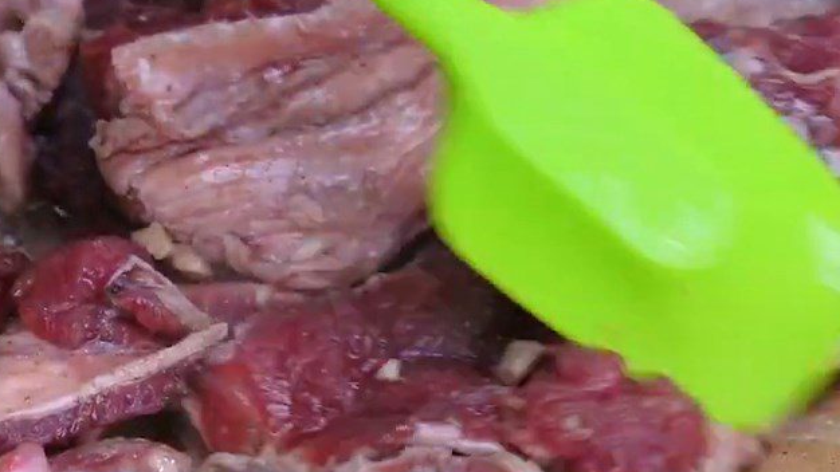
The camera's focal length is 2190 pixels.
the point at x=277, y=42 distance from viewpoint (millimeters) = 397
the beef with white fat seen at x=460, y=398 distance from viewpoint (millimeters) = 363
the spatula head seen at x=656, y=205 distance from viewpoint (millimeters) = 362
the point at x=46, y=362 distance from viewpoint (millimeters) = 365
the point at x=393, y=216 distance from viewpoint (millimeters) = 392
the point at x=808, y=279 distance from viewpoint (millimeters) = 368
